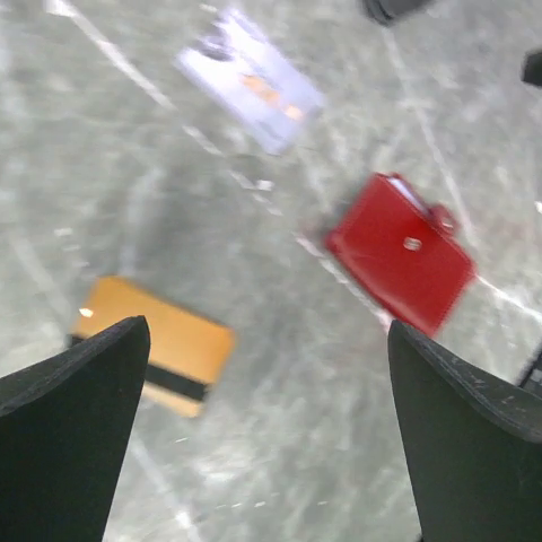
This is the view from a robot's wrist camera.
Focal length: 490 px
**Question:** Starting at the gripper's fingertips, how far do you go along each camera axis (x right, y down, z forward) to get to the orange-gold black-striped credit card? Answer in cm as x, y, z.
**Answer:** (-5.3, 2.5, 14.9)

